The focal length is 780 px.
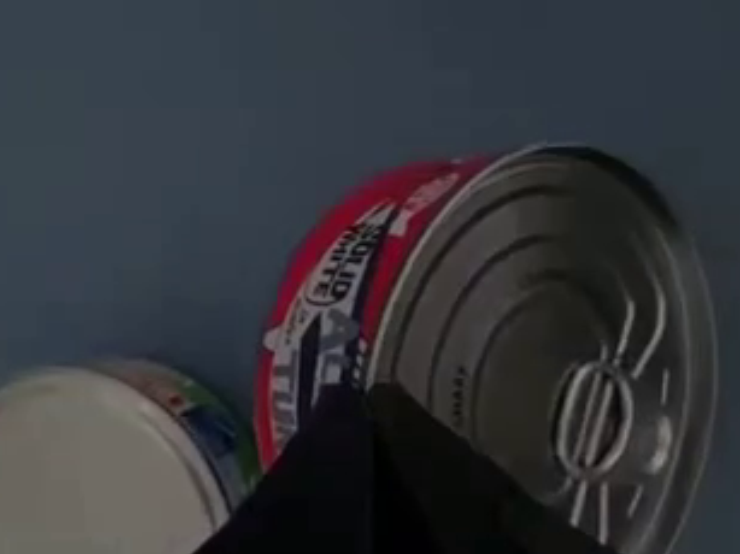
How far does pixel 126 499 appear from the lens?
6.84 inches

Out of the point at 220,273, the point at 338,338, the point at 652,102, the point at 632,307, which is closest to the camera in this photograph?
the point at 338,338

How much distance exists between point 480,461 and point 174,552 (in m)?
0.115

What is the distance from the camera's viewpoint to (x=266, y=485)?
7.1 cm

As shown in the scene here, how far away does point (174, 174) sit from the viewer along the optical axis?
7.97 inches

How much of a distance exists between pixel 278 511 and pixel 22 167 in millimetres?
179

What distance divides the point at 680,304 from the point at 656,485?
32mm

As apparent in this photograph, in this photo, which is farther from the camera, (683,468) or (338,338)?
(683,468)

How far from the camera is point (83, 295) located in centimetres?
20.9

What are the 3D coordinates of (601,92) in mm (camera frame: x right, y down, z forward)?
(51, -41, 181)

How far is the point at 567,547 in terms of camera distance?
2.47 inches

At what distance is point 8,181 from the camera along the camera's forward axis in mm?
213

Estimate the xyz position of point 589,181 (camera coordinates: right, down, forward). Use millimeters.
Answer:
(35, -15, 131)

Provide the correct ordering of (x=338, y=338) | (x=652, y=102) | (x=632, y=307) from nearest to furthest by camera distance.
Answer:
(x=338, y=338) → (x=632, y=307) → (x=652, y=102)

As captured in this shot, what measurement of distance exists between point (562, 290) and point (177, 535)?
0.101 m

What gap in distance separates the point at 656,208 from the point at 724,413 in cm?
6.2

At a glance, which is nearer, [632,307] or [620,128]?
[632,307]

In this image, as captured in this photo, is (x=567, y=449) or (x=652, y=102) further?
(x=652, y=102)

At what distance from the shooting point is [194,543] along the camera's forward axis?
0.555 feet

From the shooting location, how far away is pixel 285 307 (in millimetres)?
132

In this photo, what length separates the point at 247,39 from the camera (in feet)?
0.649

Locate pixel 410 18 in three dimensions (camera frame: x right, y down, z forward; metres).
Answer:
(0.009, -0.062, 0.189)

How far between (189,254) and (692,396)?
122 mm
